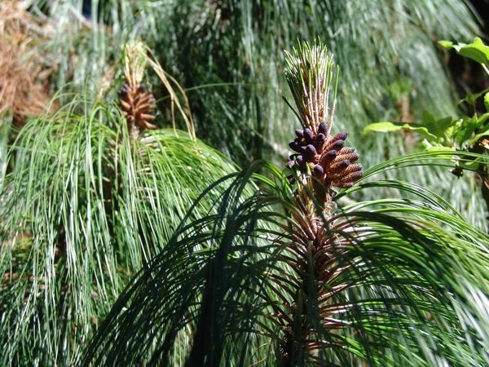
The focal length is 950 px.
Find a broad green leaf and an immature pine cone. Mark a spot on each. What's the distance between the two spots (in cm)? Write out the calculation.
Broad green leaf: pixel (381, 127), depth ≈ 100.2 cm
Immature pine cone: pixel (325, 156), depth ≈ 79.8 cm
Difference in the image plane ≈ 8.5 cm
Depth difference = 100.2 - 79.8 = 20.4 cm
Total distance = sqrt(difference in the image plane^2 + depth difference^2) = sqrt(8.5^2 + 20.4^2) = 22.1 cm
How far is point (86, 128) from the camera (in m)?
1.03
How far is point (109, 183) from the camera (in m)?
1.09
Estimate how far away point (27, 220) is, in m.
1.01
